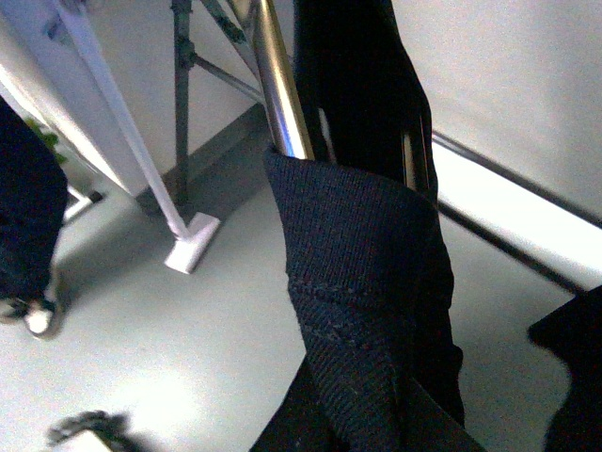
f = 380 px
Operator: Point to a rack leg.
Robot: (183,85)
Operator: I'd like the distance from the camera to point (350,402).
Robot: 2.6 in
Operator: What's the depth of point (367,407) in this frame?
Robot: 2.5 in
